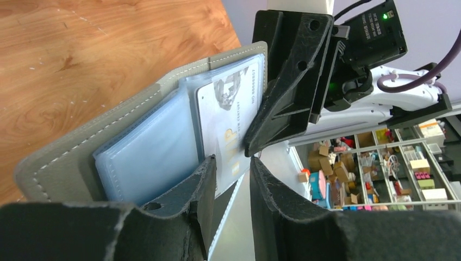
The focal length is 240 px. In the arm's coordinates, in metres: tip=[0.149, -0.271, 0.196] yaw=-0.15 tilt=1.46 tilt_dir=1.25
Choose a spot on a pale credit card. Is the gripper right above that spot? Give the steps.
Pale credit card: at (229, 97)
Where the gripper would land: (83, 195)
Gap right in the image ≈ -0.022 m (measured in the arm's xy plane; from this camera angle, the point appears right of the landing spot)
Gap up in the image ≈ 0.031 m
Image right, in the arm's axes = (cos(yaw), sin(yaw)) = (cos(-0.15), sin(-0.15)) = (0.989, -0.149)
Image up, in the arm's axes = (-sin(yaw), cos(yaw)) = (0.149, 0.989)
Move = gap right · image right + gap up · image up = -0.022 · (0.989, -0.149) + 0.031 · (0.149, 0.989) = (-0.017, 0.034) m
New position = tip + move = (0.149, -0.271) + (-0.017, 0.034) = (0.132, -0.237) m
Distance to move = √((-0.017)² + 0.034²) = 0.038 m
Lined up (within 0.02 m)? 0.038 ≥ 0.02, so no
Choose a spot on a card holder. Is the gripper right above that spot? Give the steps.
Card holder: at (56, 176)
Where the gripper would land: (83, 195)
Gap right in the image ≈ -0.085 m
Gap up in the image ≈ -0.029 m (measured in the arm's xy plane; from this camera angle, the point appears above the landing spot)
Image right, in the arm's axes = (cos(yaw), sin(yaw)) = (cos(-0.15), sin(-0.15)) = (0.989, -0.149)
Image up, in the arm's axes = (-sin(yaw), cos(yaw)) = (0.149, 0.989)
Move = gap right · image right + gap up · image up = -0.085 · (0.989, -0.149) + (-0.029) · (0.149, 0.989) = (-0.088, -0.016) m
New position = tip + move = (0.149, -0.271) + (-0.088, -0.016) = (0.061, -0.287) m
Distance to move = √((-0.088)² + (-0.016)²) = 0.089 m
Lined up (within 0.02 m)? 0.089 ≥ 0.02, so no
